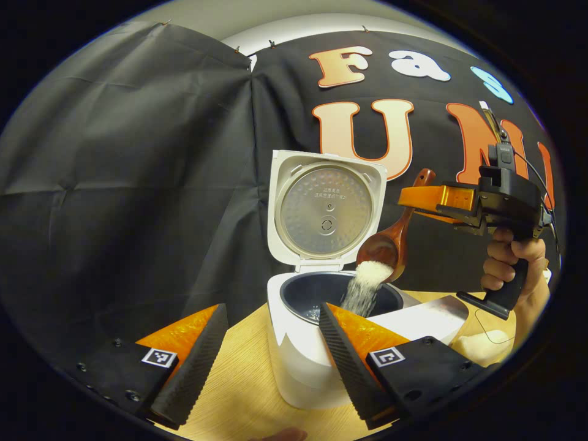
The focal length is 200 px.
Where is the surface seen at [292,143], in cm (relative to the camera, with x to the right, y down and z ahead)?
(0.1, -34.3, 71.3)

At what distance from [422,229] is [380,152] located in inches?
10.74

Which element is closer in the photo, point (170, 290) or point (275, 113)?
point (170, 290)

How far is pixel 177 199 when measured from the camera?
0.49m

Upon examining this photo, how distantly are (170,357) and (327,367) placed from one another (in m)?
0.11

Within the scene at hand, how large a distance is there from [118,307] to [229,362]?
0.38 meters

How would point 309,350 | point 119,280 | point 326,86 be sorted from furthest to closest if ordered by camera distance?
1. point 326,86
2. point 119,280
3. point 309,350

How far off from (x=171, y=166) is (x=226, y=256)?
36.5 centimetres

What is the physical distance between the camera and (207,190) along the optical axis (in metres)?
0.58

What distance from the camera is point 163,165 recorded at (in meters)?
0.44

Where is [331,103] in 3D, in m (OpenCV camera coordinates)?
(0.145, -0.460, 0.561)

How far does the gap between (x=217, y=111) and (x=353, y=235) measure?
2.210ft

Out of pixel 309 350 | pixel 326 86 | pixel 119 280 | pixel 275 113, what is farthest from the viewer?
pixel 275 113

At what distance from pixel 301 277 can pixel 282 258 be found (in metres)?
0.06

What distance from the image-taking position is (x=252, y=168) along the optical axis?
28.27 inches

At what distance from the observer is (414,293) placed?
1.646ft

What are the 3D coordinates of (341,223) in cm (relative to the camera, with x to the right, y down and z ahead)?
(9.4, 0.7, 38.1)

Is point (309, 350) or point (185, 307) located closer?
point (309, 350)

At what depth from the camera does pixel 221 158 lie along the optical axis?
0.62 m

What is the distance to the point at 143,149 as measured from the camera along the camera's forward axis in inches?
14.93

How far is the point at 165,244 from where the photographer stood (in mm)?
462

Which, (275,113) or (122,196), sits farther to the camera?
(275,113)

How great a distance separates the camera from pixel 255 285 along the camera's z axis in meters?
0.68
